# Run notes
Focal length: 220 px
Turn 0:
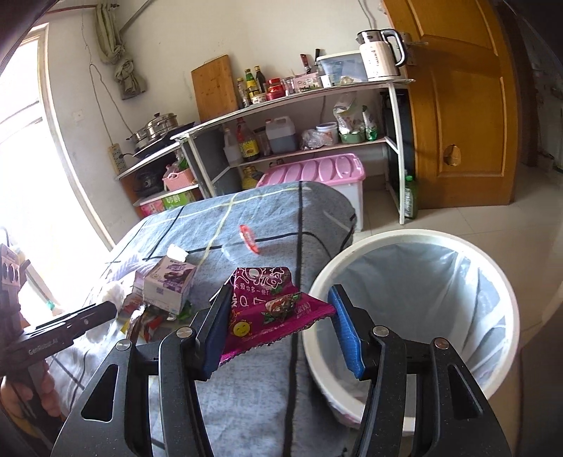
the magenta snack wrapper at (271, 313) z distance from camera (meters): 0.10
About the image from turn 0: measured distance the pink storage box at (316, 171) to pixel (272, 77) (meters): 0.68
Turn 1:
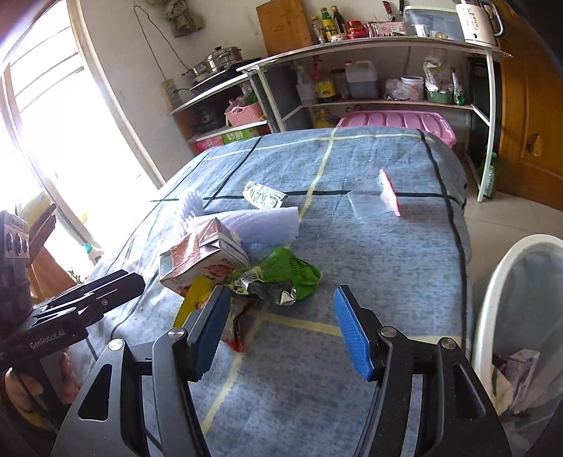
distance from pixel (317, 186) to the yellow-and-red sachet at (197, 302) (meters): 0.19
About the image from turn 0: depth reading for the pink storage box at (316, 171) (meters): 1.03
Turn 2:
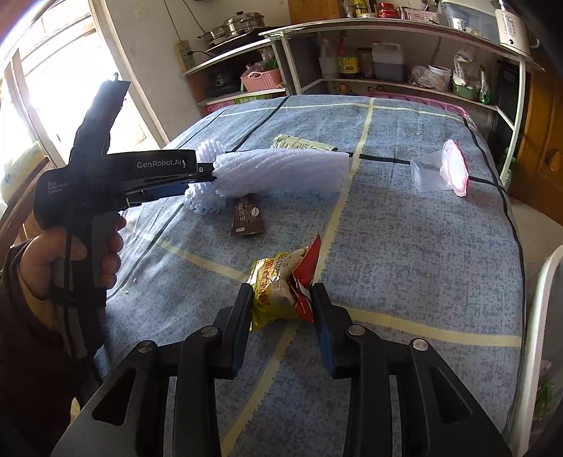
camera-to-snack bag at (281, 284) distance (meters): 0.10
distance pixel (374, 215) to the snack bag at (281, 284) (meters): 0.09
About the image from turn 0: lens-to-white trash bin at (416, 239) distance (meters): 0.25
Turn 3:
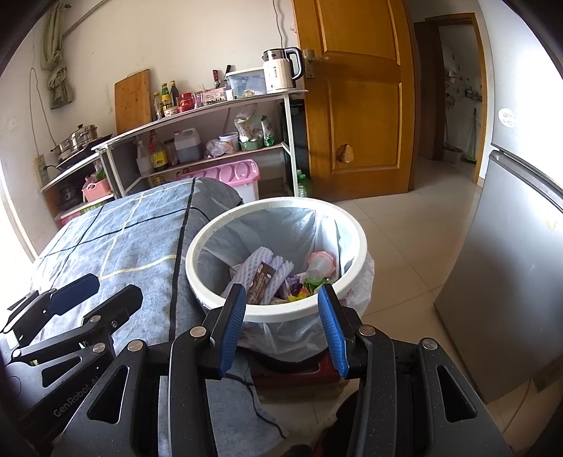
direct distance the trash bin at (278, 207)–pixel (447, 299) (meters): 0.66
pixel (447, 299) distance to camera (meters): 0.55
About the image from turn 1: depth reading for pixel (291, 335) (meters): 0.15
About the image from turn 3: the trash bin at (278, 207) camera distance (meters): 0.38
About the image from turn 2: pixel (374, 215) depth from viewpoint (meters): 0.15
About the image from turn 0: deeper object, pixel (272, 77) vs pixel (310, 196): pixel (272, 77)
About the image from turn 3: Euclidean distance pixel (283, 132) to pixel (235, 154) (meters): 0.34
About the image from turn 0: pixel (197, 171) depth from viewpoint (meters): 1.07
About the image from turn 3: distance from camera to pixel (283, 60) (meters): 0.74
